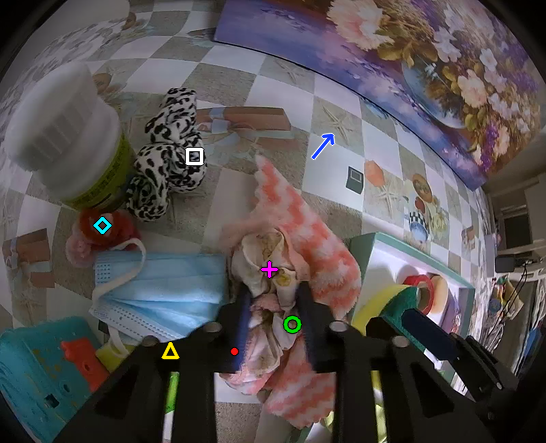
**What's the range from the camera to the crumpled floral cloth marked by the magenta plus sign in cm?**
about 11.0 centimetres

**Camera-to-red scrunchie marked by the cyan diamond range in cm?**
about 8.9 centimetres

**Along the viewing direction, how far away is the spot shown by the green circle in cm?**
about 10.7 centimetres

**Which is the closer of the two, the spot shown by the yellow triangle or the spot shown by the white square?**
the spot shown by the yellow triangle

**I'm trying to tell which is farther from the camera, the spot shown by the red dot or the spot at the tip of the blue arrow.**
the spot at the tip of the blue arrow

